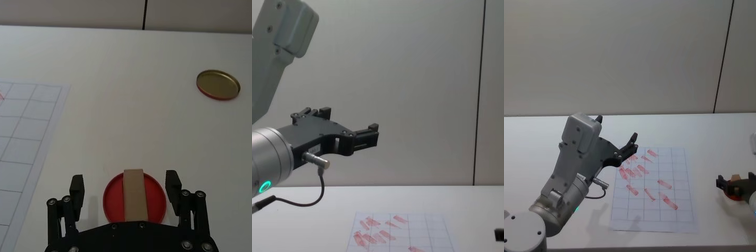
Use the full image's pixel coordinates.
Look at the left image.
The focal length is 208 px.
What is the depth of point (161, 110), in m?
0.279
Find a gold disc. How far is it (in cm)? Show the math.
Pixel: (218, 85)
Opposite edges: (196, 79), (240, 90)
Span in the image = sqrt((240 - 196)^2 + (90 - 79)^2) = 45 px
Actual span: about 6.4 cm
Depth = focal length * actual span / span in the image = 208 * 6.4 / 45 = 29.6 cm
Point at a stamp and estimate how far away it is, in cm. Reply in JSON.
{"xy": [135, 193], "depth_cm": 18.0}
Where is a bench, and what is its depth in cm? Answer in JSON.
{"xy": [125, 120], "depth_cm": 27.0}
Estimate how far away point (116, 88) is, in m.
0.299
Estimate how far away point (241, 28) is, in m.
0.385
